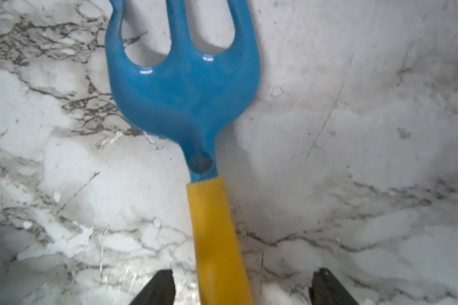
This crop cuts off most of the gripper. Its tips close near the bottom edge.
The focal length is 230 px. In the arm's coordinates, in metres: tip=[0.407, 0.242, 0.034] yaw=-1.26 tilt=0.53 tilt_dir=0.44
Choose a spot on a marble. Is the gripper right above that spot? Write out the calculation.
Marble: pixel (396, 163)
Where the gripper would land: (244, 280)
Gap right in the image ≈ 0.073 m
Gap up in the image ≈ 0.049 m
Image right, in the arm's axes = (cos(yaw), sin(yaw)) = (cos(-1.26), sin(-1.26)) = (0.306, -0.952)
Image up, in the arm's axes = (-sin(yaw), cos(yaw)) = (0.952, 0.306)
Move = gap right · image right + gap up · image up = 0.073 · (0.306, -0.952) + 0.049 · (0.952, 0.306) = (0.069, -0.055) m
Target = tip + move = (0.407, 0.242) + (0.069, -0.055) = (0.476, 0.187) m
Length of the move = √(0.069² + (-0.055)²) = 0.088 m
Lined up (within 0.02 m)? 0.088 ≥ 0.02, so no
